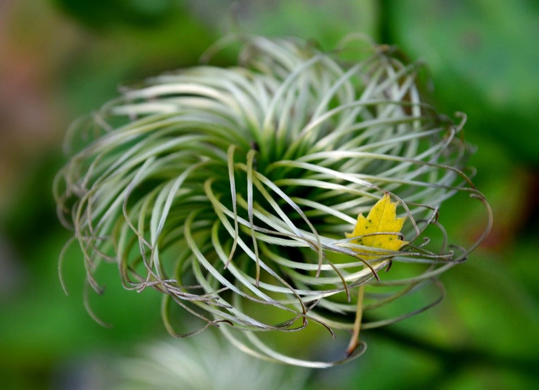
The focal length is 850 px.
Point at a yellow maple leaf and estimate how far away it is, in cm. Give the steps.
Pixel: (383, 242)
Opposite edges: (347, 355), (386, 192)
Size in pixels = √((386 − 347)² + (355 − 192)²) = 168 px
Real size ≈ 2.2 cm
Depth = focal length × real size ÷ size in pixels = 850 × 2.2 ÷ 168 = 11.1 cm
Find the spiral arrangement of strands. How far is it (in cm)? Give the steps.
Pixel: (265, 188)
Opposite edges: (58, 202), (469, 179)
Size in pixels = √((469 − 58)² + (202 − 179)²) = 412 px
Real size ≈ 6.3 cm
Depth = focal length × real size ÷ size in pixels = 850 × 6.3 ÷ 412 = 13.0 cm
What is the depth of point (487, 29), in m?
0.164
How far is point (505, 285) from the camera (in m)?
0.167
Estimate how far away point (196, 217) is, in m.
0.132
